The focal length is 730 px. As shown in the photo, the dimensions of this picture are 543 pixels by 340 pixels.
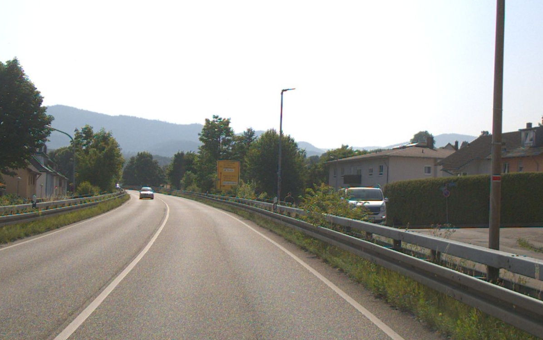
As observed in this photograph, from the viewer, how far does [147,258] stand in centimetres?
1569

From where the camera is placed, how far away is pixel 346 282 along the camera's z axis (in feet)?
40.0

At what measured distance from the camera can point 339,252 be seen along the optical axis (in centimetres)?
1532

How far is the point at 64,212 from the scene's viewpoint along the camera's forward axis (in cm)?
3131

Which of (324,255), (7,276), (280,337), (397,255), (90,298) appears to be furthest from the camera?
(324,255)

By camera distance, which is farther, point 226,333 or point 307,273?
point 307,273

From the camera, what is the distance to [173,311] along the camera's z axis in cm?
897

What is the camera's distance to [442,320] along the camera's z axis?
8.02 metres

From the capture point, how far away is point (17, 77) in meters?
56.2

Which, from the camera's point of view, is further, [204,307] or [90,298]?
[90,298]

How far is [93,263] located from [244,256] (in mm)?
3460

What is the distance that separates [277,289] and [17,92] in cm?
5022

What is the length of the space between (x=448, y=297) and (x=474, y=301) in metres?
0.84

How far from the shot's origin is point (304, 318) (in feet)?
28.4

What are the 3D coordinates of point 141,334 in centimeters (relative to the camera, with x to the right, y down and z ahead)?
(-137, 166, 768)

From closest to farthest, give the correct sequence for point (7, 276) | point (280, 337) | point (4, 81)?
point (280, 337), point (7, 276), point (4, 81)

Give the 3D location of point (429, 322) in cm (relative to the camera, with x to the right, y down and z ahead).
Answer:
(184, 169, 860)

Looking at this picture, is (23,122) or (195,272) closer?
(195,272)

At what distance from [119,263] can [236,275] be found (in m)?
2.92

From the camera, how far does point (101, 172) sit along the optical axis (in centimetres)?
7060

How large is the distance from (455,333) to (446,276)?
1.14m

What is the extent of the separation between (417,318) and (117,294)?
13.7ft

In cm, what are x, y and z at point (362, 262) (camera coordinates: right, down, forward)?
(153, 151, 1250)
